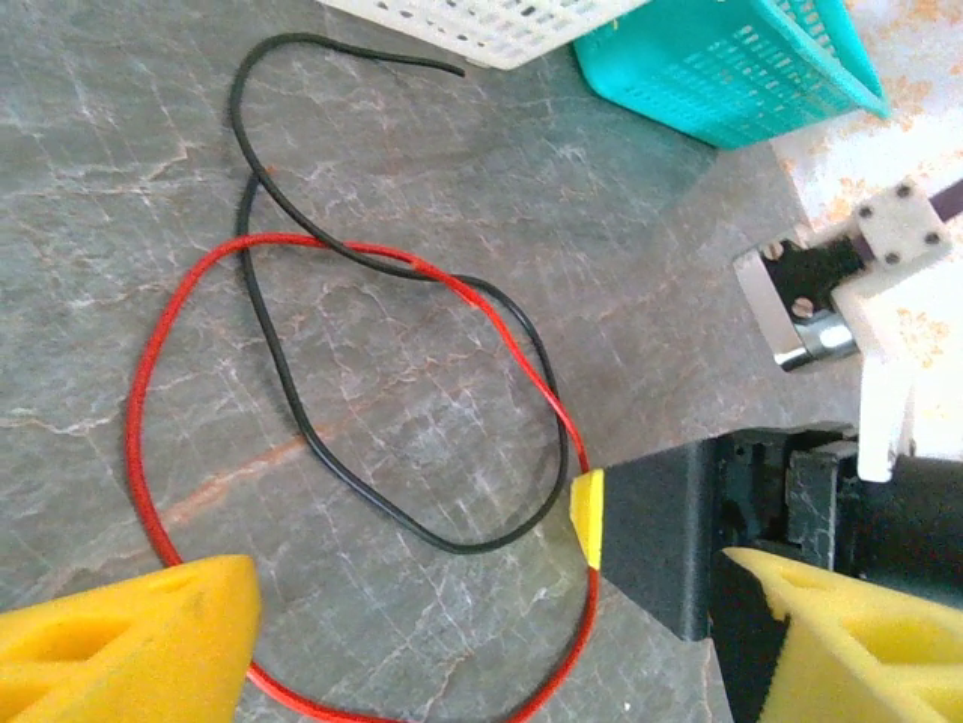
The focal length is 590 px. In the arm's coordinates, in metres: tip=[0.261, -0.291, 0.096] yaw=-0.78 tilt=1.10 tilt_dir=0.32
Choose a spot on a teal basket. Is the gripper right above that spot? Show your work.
Teal basket: at (738, 74)
Going straight down, the gripper lands at: (268, 610)
Gap right in the picture ≈ 0.197 m
Gap up in the picture ≈ 0.288 m
Picture right, in the arm's axes = (cos(yaw), sin(yaw)) = (cos(-0.78), sin(-0.78)) = (0.711, -0.703)
Picture up, in the arm's axes = (-sin(yaw), cos(yaw)) = (0.703, 0.711)
Move = gap right × picture right + gap up × picture up = 0.197 × (0.711, -0.703) + 0.288 × (0.703, 0.711) = (0.343, 0.066) m
New position = tip + move = (0.261, -0.291) + (0.343, 0.066) = (0.604, -0.225) m
Length of the move = √(0.343² + 0.066²) = 0.349 m
Lined up (within 0.02 m)? 0.349 ≥ 0.02, so no
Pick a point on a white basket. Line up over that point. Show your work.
White basket: at (500, 33)
Going straight down, the gripper lands at: (268, 610)
Gap right in the picture ≈ 0.052 m
Gap up in the picture ≈ 0.236 m
Picture right, in the arm's axes = (cos(yaw), sin(yaw)) = (cos(-0.78), sin(-0.78)) = (0.711, -0.703)
Picture up, in the arm's axes = (-sin(yaw), cos(yaw)) = (0.703, 0.711)
Move = gap right × picture right + gap up × picture up = 0.052 × (0.711, -0.703) + 0.236 × (0.703, 0.711) = (0.203, 0.131) m
New position = tip + move = (0.261, -0.291) + (0.203, 0.131) = (0.464, -0.160) m
Length of the move = √(0.203² + 0.131²) = 0.242 m
Lined up before the move (within 0.02 m)? 0.242 ≥ 0.02, so no
